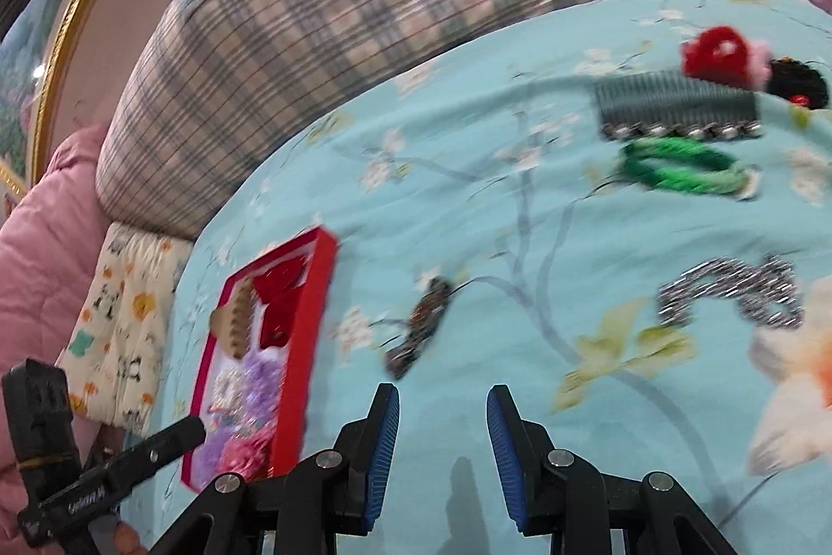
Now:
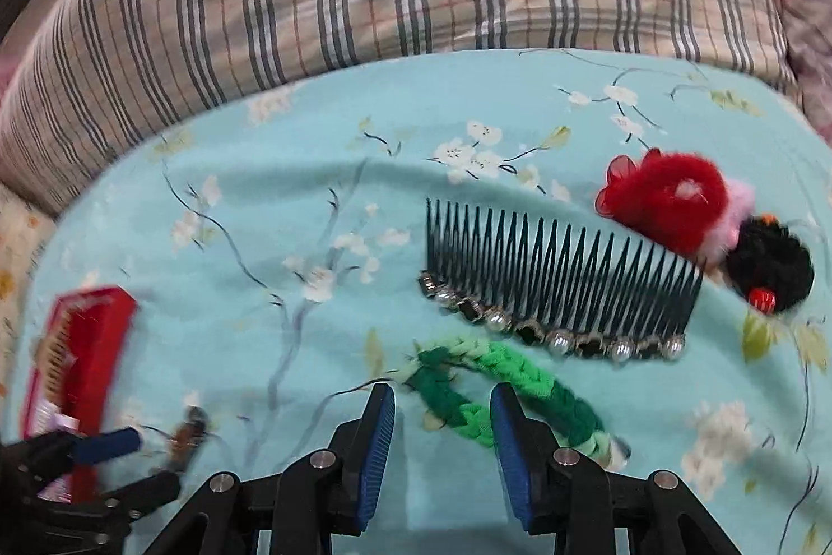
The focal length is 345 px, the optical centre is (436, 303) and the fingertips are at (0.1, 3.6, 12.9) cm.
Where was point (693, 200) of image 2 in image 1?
[732, 52]
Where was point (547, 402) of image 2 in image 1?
[701, 154]
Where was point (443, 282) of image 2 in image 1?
[618, 125]
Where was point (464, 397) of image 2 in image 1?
[655, 166]
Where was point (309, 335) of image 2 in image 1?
[539, 183]
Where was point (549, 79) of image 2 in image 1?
[621, 15]
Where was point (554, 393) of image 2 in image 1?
[703, 151]
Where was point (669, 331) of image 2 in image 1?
[748, 119]
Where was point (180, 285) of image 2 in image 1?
[384, 212]
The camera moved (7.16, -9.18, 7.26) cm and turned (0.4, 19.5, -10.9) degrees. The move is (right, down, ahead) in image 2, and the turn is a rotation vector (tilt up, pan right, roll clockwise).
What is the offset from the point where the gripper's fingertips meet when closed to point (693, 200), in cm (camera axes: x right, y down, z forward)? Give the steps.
In image 1: (732, 52)
Lens distortion: too large to triangulate
Depth by eye ≈ 11.3 cm
Right of the camera ≈ 11.0 cm
Down from the camera ≈ -4.4 cm
From the fingertips = (right, down, depth) − fingertips = (11.0, -4.4, 11.3) − (0.1, 3.6, 12.9) = (10.9, -8.0, -1.6) cm
Between the fingers? no
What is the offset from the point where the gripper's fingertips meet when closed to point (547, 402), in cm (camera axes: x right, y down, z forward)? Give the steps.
In image 1: (701, 154)
Lens distortion: too large to triangulate
Depth by eye ≈ 11.4 cm
Right of the camera ≈ 3.9 cm
Down from the camera ≈ 3.5 cm
From the fingertips = (right, down, depth) − fingertips = (3.9, 3.5, 11.4) − (0.1, 3.6, 12.9) = (3.8, -0.1, -1.5) cm
Between the fingers? maybe
